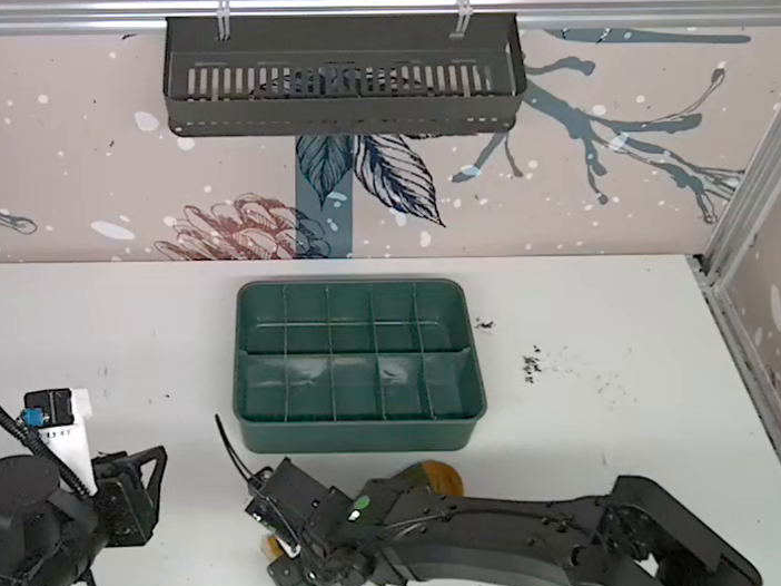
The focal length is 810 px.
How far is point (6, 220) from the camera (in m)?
1.20
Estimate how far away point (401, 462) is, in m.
1.00
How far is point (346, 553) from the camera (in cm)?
65.9
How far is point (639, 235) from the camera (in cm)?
122.8
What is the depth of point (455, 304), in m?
1.08
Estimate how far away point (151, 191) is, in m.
1.18
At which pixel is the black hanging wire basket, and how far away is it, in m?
(227, 75), 0.952 m
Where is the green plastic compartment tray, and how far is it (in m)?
(324, 365), 1.088 m
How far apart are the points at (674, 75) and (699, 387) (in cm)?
40.8
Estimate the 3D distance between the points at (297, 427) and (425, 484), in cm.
16.7
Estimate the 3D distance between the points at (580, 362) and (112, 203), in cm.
70.0
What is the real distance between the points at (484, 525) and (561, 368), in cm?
57.9
